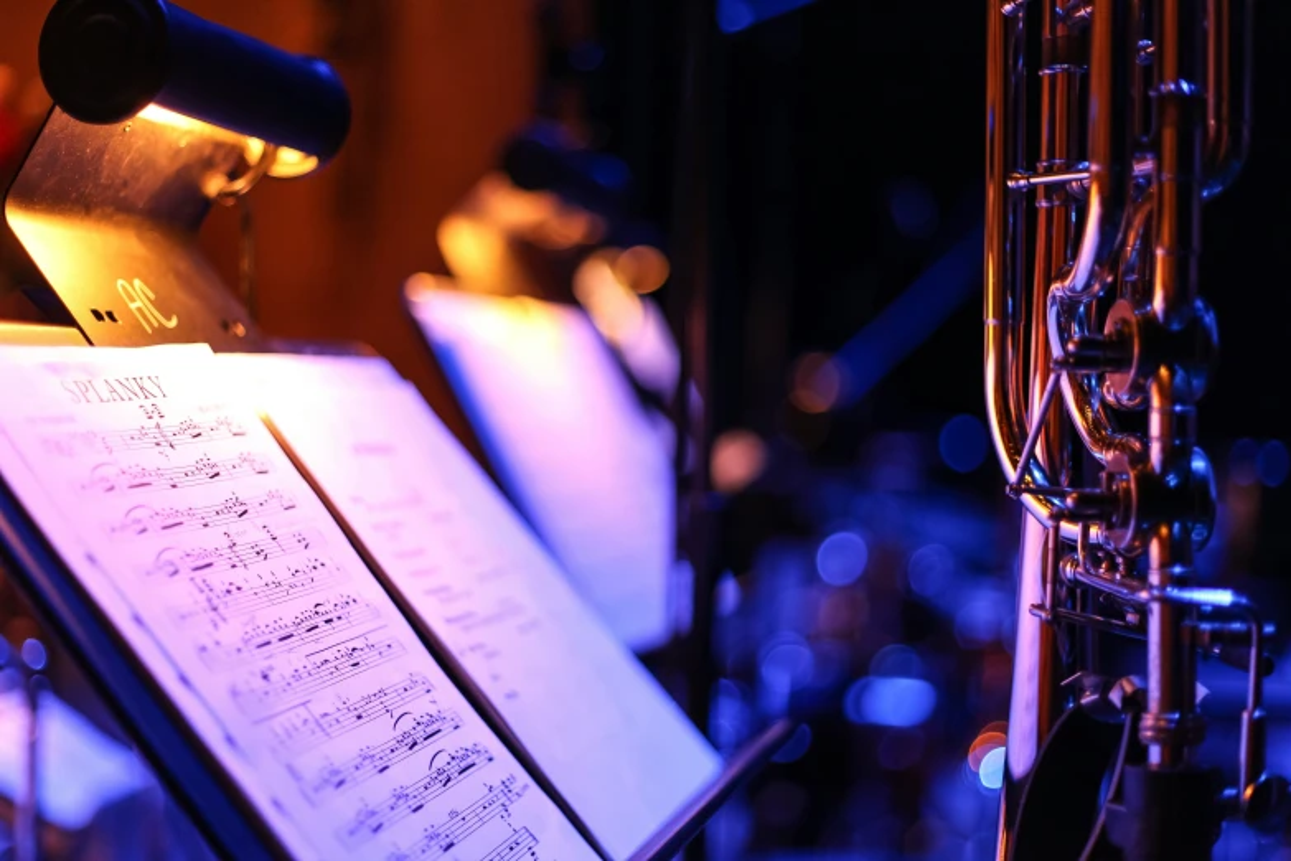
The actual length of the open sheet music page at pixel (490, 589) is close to 270 mm.
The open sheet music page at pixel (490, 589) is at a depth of 854 mm.
